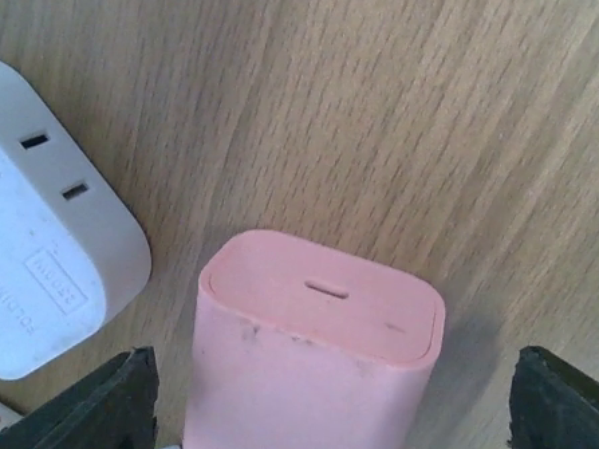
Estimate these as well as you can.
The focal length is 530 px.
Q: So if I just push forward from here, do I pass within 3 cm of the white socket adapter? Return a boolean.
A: False
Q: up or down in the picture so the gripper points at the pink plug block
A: up
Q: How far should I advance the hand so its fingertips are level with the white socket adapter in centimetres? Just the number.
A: 2.0
